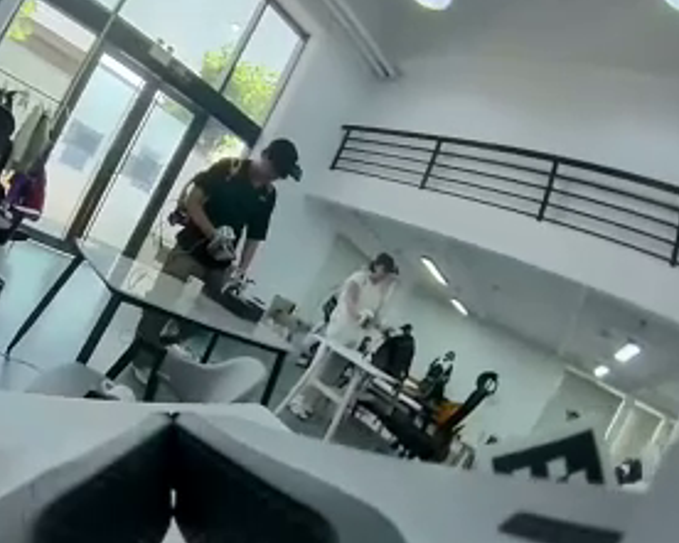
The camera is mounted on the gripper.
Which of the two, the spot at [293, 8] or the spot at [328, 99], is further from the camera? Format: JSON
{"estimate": "spot at [328, 99]"}

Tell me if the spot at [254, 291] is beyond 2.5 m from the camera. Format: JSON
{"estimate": true}

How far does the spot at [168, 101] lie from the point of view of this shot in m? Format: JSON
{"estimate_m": 3.69}

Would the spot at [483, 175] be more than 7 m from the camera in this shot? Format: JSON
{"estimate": false}

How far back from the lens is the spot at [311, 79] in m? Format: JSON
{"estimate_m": 5.02}

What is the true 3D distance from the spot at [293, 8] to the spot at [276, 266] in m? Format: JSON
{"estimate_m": 3.72}

